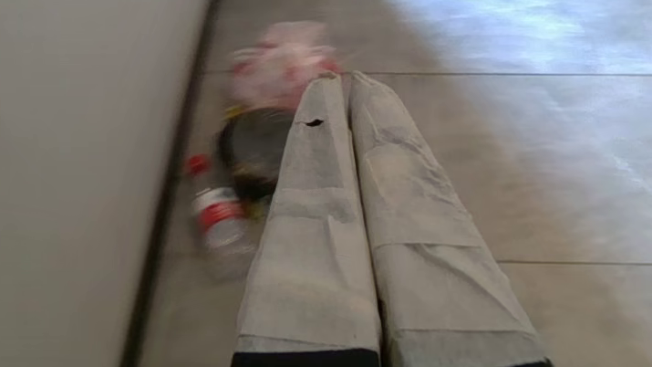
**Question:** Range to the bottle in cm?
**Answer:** 85.3cm

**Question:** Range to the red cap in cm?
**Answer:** 94.2cm

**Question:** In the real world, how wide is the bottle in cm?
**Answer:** 6.9cm

